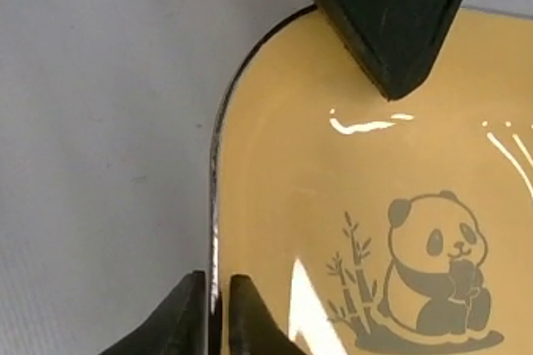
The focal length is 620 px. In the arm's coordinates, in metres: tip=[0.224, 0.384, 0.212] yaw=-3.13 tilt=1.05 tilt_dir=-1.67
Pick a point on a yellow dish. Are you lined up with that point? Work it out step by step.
Yellow dish: at (484, 234)
Going straight down, the gripper lands at: (161, 302)
Gap right in the image ≈ 0.088 m
Gap up in the image ≈ 0.018 m
Image right, in the arm's axes = (cos(yaw), sin(yaw)) = (cos(-3.13), sin(-3.13)) = (-1.000, -0.012)
Image up, in the arm's axes = (-sin(yaw), cos(yaw)) = (0.012, -1.000)
Move = gap right × image right + gap up × image up = 0.088 × (-1.000, -0.012) + 0.018 × (0.012, -1.000) = (-0.088, -0.019) m
Goal = tip + move = (0.224, 0.384) + (-0.088, -0.019) = (0.136, 0.365) m
Length of the move = √((-0.088)² + (-0.019)²) = 0.090 m
Lined up (within 0.02 m)? 0.090 ≥ 0.02, so no
